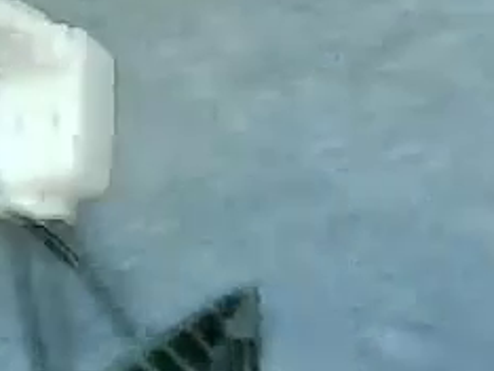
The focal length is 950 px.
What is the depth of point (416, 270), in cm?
24.4
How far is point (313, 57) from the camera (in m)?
0.270
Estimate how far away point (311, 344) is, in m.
0.248
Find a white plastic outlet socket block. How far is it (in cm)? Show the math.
Pixel: (34, 89)
Edge pixels: (25, 6), (46, 218)
Apparent size = sqrt((46 - 25)^2 + (218 - 6)^2) = 213 px
Real size: about 6.4 cm
Depth = focal length * real size / apparent size = 950 * 6.4 / 213 = 28.5 cm
